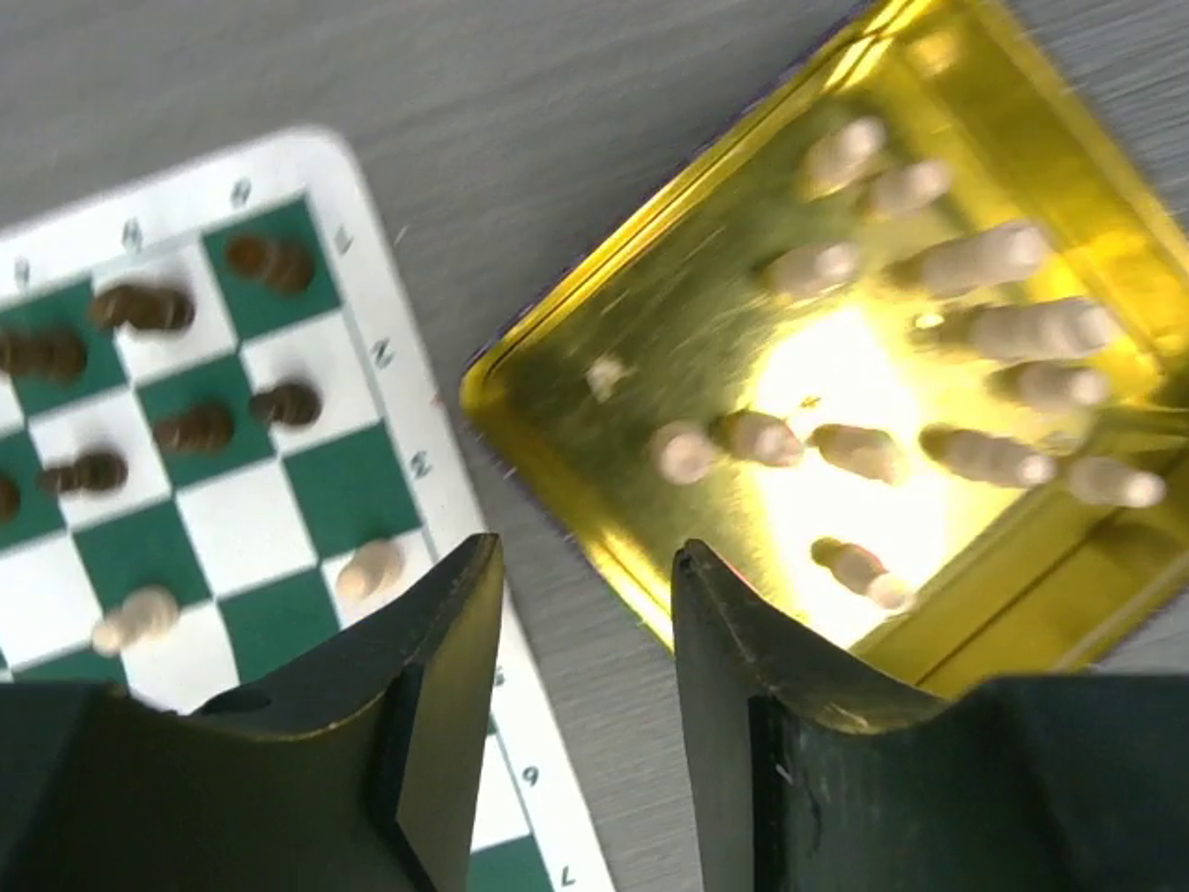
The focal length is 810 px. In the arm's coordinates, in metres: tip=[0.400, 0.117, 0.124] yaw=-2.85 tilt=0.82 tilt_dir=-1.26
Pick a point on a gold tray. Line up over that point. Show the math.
Gold tray: at (534, 419)
Going straight down, the gripper lands at: (591, 493)
Offset right in the image ~ -0.018 m
Offset up in the image ~ 0.024 m
Image right, in the arm's axes = (cos(yaw), sin(yaw)) = (cos(-2.85), sin(-2.85)) = (-0.958, -0.287)
Image up, in the arm's axes = (-sin(yaw), cos(yaw)) = (0.287, -0.958)
Move = offset right * image right + offset up * image up = -0.018 * (-0.958, -0.287) + 0.024 * (0.287, -0.958) = (0.024, -0.018) m
New position = tip + move = (0.400, 0.117) + (0.024, -0.018) = (0.424, 0.099) m
Length of the move = sqrt(0.024**2 + (-0.018)**2) = 0.030 m
Lined up to begin with (within 0.02 m)? 0.030 >= 0.02, so no
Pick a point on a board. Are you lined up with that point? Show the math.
Board: at (340, 487)
Going straight down, the gripper lands at: (591, 493)
Offset right in the image ~ -0.080 m
Offset up in the image ~ 0.001 m
Image right, in the arm's axes = (cos(yaw), sin(yaw)) = (cos(-2.85), sin(-2.85)) = (-0.958, -0.287)
Image up, in the arm's axes = (-sin(yaw), cos(yaw)) = (0.287, -0.958)
Move = offset right * image right + offset up * image up = -0.080 * (-0.958, -0.287) + 0.001 * (0.287, -0.958) = (0.077, 0.022) m
New position = tip + move = (0.400, 0.117) + (0.077, 0.022) = (0.477, 0.139) m
Length of the move = sqrt(0.077**2 + 0.022**2) = 0.080 m
Lined up (within 0.02 m)? 0.080 >= 0.02, so no
